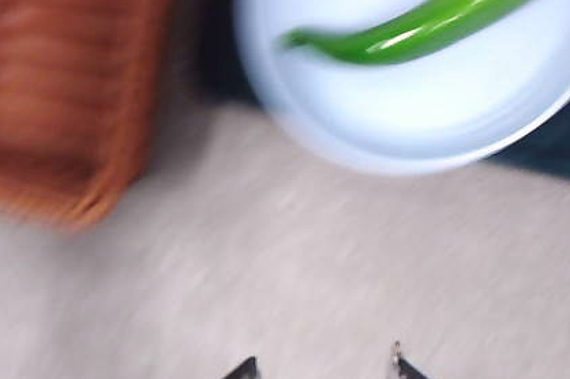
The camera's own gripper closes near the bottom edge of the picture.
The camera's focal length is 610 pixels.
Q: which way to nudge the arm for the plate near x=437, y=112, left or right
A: right
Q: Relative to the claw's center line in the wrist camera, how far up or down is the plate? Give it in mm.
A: up 23
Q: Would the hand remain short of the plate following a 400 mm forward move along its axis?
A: No
